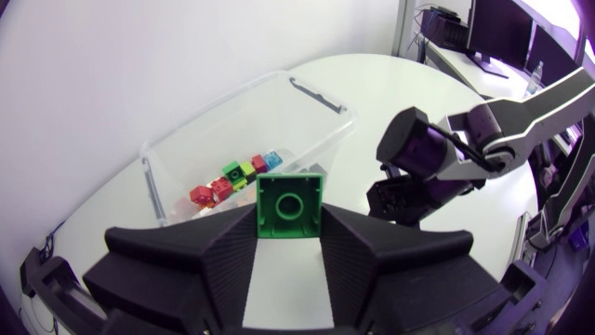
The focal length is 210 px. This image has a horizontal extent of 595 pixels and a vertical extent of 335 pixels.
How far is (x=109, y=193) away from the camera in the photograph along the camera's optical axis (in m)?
0.42

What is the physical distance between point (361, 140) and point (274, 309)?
0.40 meters

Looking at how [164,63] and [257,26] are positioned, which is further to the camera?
[257,26]

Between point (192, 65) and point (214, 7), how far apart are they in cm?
16.8

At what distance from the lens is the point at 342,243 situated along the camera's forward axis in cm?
6.5

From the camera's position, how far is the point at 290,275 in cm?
29.7

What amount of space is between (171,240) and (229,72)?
2.037 ft

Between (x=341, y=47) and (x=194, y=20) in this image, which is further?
(x=341, y=47)

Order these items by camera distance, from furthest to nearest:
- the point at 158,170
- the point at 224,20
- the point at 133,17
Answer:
1. the point at 224,20
2. the point at 133,17
3. the point at 158,170

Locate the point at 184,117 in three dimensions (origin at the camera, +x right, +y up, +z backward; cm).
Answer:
(-16.4, 5.4, -30.1)

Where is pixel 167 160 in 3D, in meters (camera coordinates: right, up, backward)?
(-0.198, -0.014, -0.305)

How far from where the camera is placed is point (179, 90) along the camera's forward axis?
1.665 ft

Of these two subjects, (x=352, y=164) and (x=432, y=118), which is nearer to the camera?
(x=352, y=164)

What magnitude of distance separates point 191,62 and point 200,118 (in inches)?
10.88

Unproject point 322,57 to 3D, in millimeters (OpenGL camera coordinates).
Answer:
(142, 402, -826)

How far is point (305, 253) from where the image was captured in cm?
32.1

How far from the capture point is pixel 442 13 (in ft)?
2.64

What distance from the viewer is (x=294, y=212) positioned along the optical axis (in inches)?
3.95

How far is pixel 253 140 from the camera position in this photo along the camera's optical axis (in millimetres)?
409

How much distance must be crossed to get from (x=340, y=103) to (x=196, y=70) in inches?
16.66

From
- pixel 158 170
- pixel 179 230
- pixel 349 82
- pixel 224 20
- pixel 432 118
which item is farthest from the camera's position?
pixel 349 82

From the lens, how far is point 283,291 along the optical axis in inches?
11.03

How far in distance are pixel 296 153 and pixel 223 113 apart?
184 millimetres
